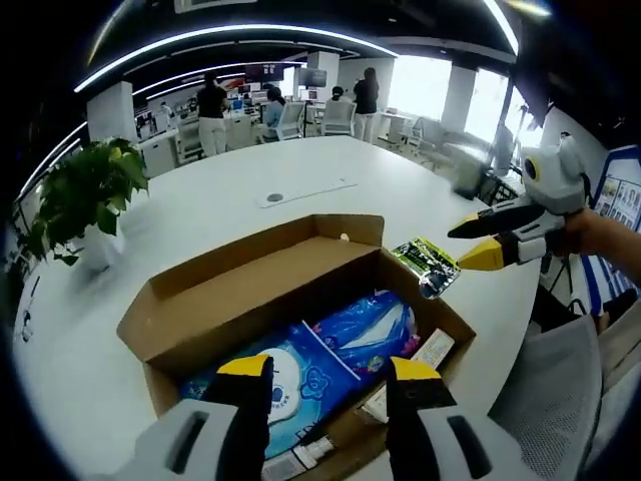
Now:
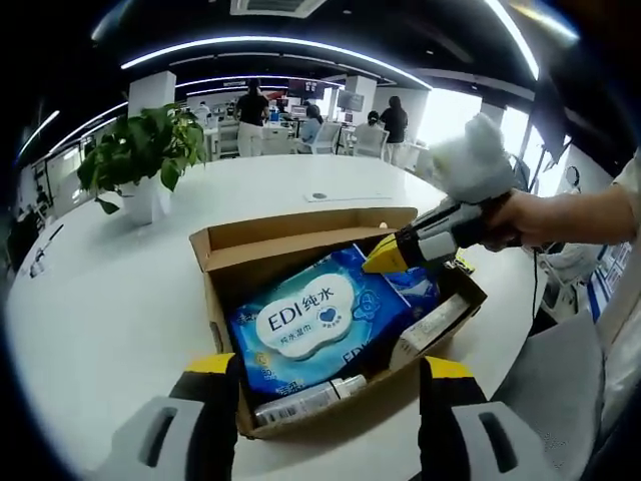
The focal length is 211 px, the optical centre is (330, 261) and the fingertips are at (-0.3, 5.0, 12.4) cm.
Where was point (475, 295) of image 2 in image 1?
[461, 330]
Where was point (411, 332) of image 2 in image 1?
[375, 401]
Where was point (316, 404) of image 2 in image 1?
[282, 472]
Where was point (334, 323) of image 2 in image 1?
[282, 403]
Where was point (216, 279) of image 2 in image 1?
[158, 363]
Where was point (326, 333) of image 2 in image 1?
[276, 413]
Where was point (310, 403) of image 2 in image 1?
[276, 470]
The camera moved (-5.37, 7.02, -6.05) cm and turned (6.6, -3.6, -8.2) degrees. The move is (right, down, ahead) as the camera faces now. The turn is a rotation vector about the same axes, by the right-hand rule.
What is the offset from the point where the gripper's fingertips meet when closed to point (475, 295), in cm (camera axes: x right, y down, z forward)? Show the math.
Match in image 1: (461, 330)
Lens distortion: too large to triangulate
Estimated depth ~ 22.6 cm
Right of the camera ~ 18.9 cm
Down from the camera ~ 4.4 cm
Offset = (right, down, depth) - fingertips = (18.9, 4.4, 22.6) - (-0.3, 5.0, 12.4) = (19.2, -0.6, 10.2) cm
If I closed now, would that point be between the fingertips? no
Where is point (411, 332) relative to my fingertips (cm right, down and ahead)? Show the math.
Match in image 1: (375, 401)
Lens distortion: too large to triangulate
Estimated depth ~ 19.3 cm
Right of the camera ~ 8.1 cm
Down from the camera ~ 7.1 cm
Offset = (right, down, depth) - fingertips = (8.1, 7.1, 19.3) - (-0.3, 5.0, 12.4) = (8.4, 2.1, 6.9) cm
If I closed now, would that point be between the fingertips? no
